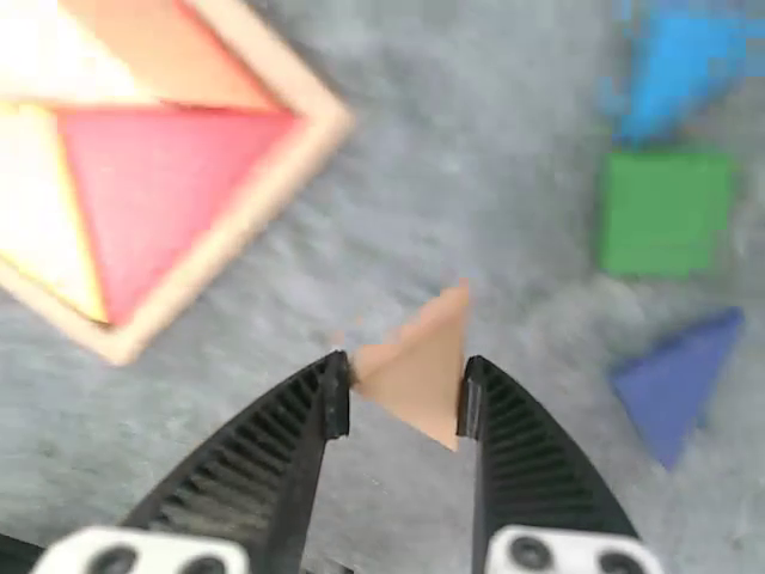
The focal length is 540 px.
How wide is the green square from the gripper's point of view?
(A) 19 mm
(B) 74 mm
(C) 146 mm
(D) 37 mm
D
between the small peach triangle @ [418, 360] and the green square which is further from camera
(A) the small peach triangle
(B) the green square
B
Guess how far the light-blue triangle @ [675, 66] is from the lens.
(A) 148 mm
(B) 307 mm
A
